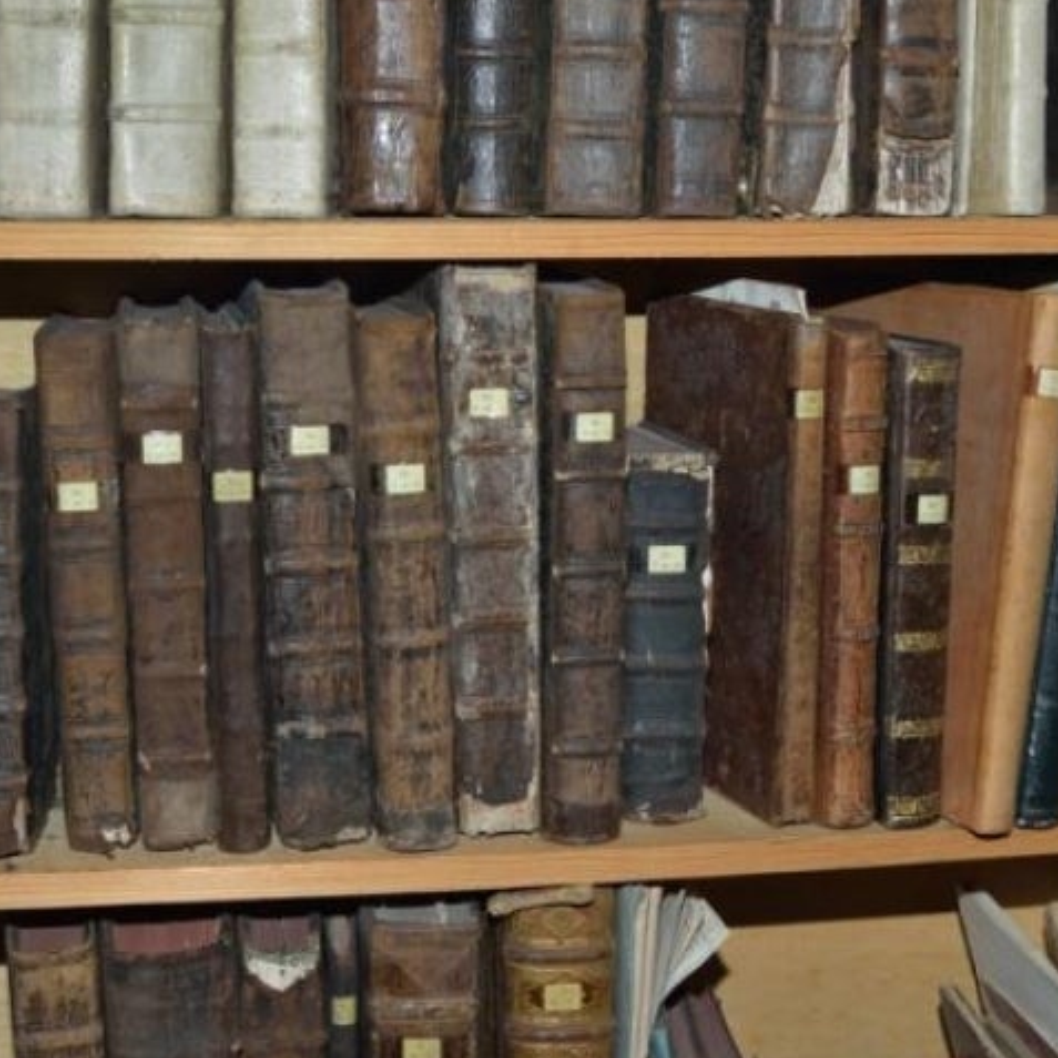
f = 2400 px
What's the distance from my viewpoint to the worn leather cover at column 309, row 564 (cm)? 140.2cm
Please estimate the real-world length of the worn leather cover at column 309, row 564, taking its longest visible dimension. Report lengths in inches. 12.9in
